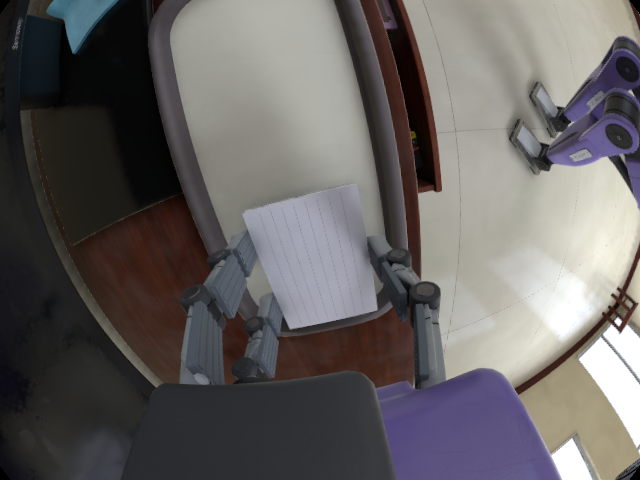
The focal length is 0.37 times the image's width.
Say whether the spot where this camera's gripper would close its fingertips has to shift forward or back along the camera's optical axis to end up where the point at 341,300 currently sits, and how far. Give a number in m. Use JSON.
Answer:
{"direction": "forward", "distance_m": 0.025}

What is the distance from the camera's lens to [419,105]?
1.102ft

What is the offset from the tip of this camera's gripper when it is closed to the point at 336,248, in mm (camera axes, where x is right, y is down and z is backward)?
(13, -17, -6)

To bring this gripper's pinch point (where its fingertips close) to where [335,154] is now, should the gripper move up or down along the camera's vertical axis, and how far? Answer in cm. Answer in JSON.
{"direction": "up", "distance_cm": 8.8}

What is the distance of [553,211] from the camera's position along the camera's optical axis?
25.64 inches

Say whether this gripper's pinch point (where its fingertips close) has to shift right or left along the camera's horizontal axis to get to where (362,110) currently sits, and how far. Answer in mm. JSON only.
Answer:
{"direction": "right", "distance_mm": 33}

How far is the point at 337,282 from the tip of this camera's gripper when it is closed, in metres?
0.024

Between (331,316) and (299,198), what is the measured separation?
0.325 feet

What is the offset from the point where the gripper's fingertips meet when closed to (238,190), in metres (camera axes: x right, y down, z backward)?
(-0.064, -0.063, -0.026)

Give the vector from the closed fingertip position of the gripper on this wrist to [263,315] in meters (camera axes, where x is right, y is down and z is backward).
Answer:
(-0.037, 0.028, 0.000)

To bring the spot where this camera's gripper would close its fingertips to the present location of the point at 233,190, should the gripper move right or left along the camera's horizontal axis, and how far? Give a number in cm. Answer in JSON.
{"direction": "left", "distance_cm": 6.8}

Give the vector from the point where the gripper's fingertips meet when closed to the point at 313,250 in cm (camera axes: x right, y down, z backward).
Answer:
(-0.3, -1.6, -0.6)

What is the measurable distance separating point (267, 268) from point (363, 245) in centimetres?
6.9

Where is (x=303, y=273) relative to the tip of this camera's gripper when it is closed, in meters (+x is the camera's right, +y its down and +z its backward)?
(-0.010, 0.001, -0.013)

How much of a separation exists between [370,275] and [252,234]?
8.9 cm

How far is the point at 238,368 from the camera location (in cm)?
11.3

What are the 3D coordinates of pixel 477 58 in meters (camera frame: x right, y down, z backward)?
(0.460, -0.530, -0.433)

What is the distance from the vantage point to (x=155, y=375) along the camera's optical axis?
0.305 meters

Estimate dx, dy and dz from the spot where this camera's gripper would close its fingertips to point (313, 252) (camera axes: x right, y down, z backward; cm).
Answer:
(-0.3, -1.5, -0.7)

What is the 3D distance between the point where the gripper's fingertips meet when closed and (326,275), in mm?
16
